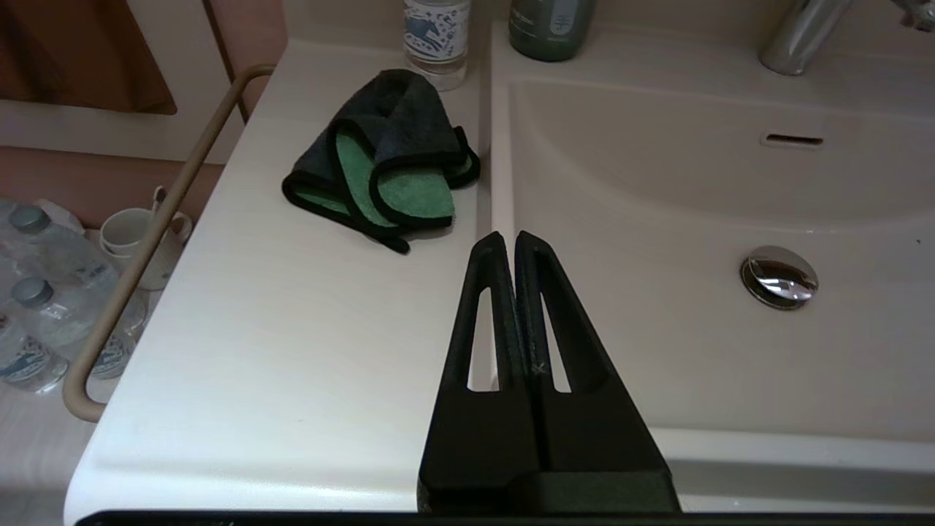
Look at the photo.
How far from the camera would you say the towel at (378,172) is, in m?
0.355
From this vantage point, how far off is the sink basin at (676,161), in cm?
48.3
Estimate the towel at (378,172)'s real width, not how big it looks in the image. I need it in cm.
12.7
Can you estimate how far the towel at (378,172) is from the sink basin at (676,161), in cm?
31.1
